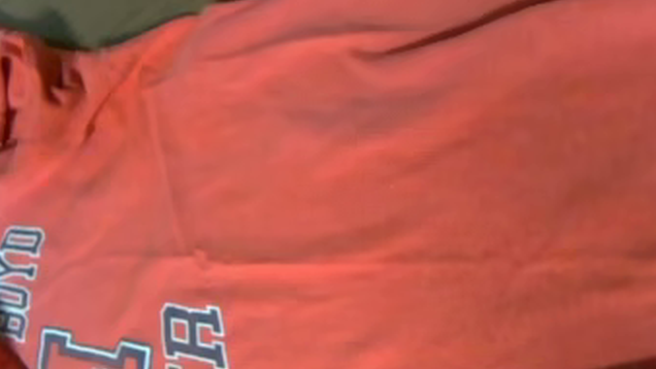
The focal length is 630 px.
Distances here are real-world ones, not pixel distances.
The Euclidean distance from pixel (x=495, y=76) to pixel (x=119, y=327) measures 284 millimeters.
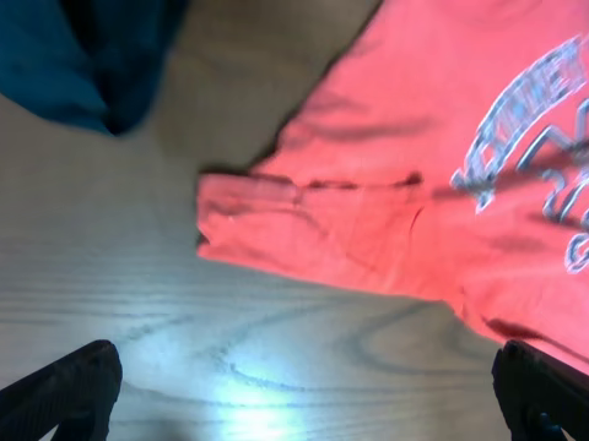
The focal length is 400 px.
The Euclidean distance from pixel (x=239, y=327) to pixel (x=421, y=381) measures 174 millimeters.
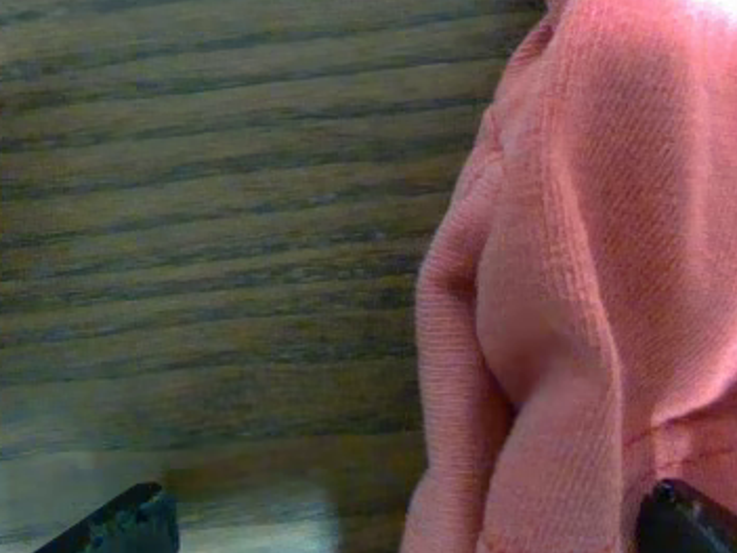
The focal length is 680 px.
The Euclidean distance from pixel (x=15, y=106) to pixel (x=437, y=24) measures 58 millimeters.
